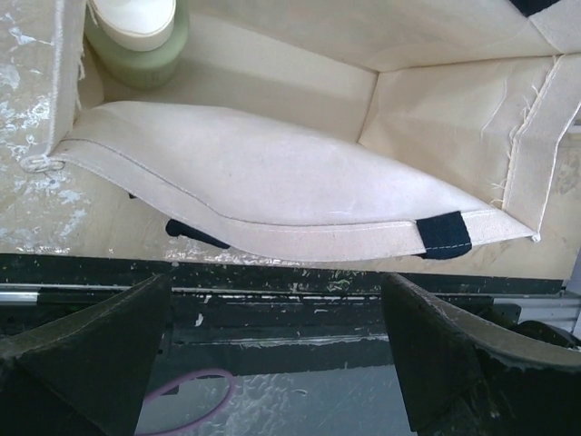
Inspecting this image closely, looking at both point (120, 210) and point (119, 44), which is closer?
point (119, 44)

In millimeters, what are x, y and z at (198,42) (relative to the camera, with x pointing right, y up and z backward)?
(-98, 181, -355)

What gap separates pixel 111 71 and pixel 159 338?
25.1 cm

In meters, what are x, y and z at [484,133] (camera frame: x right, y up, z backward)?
(0.152, 0.071, -0.281)

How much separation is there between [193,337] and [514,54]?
1.383ft

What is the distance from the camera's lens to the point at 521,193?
10.31 inches

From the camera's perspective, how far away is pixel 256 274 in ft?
1.452

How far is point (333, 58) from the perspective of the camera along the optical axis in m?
0.410

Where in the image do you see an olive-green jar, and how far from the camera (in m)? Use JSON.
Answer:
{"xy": [137, 50], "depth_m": 0.229}

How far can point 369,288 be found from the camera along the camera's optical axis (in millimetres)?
518

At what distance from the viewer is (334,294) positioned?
1.629 ft

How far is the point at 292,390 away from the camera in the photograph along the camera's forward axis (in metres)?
0.490

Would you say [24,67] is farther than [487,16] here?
Yes

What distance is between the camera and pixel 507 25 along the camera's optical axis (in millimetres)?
235

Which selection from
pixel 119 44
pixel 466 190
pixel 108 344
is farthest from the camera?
pixel 466 190

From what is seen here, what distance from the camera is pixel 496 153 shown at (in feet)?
0.895

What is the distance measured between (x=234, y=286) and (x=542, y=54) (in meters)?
0.371

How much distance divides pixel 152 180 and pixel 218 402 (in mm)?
381
